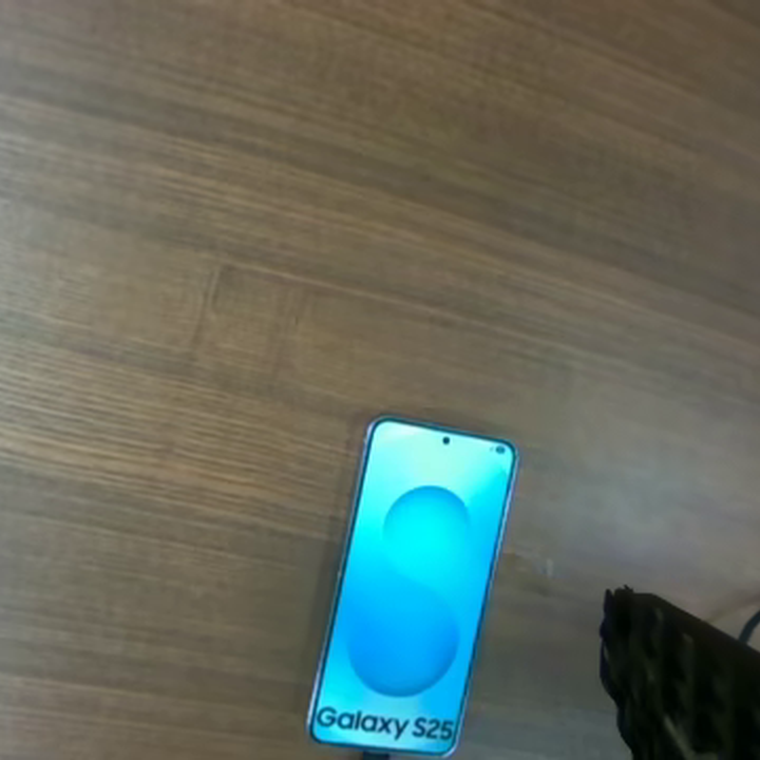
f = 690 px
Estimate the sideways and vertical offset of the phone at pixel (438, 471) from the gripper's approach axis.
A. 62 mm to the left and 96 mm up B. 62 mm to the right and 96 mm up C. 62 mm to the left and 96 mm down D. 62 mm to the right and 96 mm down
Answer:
D. 62 mm to the right and 96 mm down
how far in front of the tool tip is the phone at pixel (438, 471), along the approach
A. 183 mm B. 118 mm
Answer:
A. 183 mm
